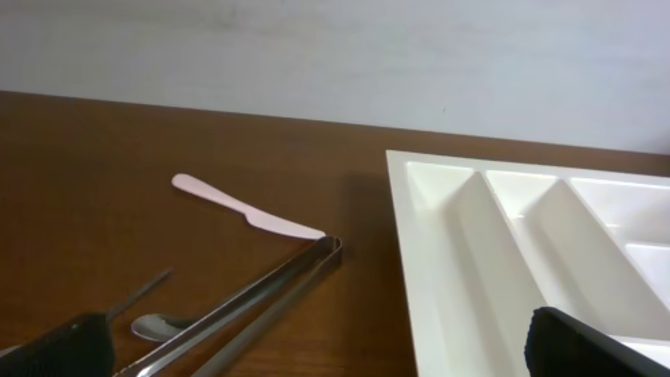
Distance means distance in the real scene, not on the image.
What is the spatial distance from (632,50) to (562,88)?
9.2cm

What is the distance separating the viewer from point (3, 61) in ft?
1.99

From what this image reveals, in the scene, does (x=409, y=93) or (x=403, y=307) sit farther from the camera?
(x=409, y=93)

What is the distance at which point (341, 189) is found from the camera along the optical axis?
0.47m

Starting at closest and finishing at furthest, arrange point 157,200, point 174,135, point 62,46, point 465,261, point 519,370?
point 519,370
point 465,261
point 157,200
point 174,135
point 62,46

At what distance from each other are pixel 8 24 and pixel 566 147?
0.80m

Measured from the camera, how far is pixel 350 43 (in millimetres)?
577

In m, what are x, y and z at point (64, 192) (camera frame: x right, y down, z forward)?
(-0.263, 0.004, 0.416)

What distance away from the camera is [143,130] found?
1.802 ft

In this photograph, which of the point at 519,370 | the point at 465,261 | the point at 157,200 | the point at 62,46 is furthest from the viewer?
the point at 62,46

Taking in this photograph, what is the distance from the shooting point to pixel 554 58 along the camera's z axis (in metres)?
0.58

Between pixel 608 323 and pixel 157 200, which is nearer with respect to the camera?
pixel 608 323

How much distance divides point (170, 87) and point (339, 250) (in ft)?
1.28

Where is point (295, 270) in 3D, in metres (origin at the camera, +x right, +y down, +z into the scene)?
(-0.032, 0.066, 0.351)

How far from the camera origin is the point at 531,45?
56.8cm

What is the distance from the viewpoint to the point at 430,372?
8.73 inches

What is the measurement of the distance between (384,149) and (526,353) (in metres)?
0.48

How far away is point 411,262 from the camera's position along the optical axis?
296 millimetres

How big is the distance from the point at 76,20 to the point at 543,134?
66.6cm

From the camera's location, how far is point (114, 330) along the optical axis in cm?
28.8

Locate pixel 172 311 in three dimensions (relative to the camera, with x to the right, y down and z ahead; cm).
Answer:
(-11.5, 8.6, 30.7)

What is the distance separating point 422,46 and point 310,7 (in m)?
0.15
